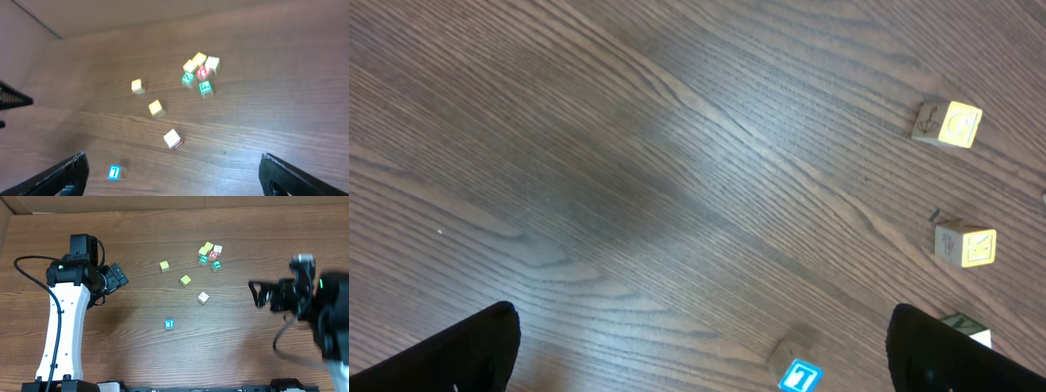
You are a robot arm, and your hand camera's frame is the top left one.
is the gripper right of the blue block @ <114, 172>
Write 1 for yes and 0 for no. 1
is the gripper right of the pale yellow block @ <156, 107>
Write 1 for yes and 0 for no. 1
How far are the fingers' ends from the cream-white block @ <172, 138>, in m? Approximately 0.314 m.
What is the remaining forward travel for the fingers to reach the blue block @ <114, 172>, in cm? Still 23.3 cm.
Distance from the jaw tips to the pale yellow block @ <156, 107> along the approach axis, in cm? Roughly 33.4 cm.
